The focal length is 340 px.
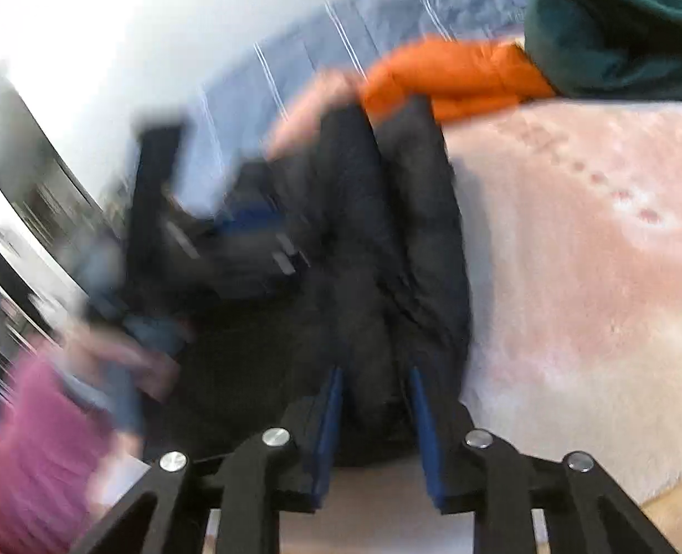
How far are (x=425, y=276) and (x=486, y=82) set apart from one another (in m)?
0.283

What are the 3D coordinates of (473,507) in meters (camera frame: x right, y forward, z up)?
(0.029, 0.061, -0.053)

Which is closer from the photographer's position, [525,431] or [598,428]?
[598,428]

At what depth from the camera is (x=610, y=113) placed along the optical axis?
21.2 cm

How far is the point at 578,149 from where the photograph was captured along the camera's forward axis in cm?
19.0

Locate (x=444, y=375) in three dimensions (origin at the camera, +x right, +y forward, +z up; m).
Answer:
(0.045, 0.143, -0.043)

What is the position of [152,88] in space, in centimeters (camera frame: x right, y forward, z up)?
(-94.2, 130.5, 92.0)

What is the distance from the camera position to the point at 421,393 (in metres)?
0.099

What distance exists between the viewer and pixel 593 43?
21.2 centimetres

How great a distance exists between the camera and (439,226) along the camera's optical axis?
0.598 feet

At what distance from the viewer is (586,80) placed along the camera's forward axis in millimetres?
239

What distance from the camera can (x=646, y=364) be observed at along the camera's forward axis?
9.3 centimetres

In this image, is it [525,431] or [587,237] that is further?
[587,237]

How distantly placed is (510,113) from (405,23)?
0.908 metres

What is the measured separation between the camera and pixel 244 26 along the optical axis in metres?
1.101

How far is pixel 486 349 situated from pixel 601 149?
0.171 m

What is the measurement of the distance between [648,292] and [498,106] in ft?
0.963

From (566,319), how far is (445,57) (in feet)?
1.137

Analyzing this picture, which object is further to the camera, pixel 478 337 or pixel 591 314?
pixel 478 337

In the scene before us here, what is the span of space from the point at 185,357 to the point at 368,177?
5.74 inches

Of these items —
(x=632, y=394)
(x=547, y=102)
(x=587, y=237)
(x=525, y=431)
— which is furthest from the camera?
(x=547, y=102)

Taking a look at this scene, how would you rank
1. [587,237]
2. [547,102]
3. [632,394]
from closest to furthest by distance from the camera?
[632,394], [587,237], [547,102]

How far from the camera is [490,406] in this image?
137mm
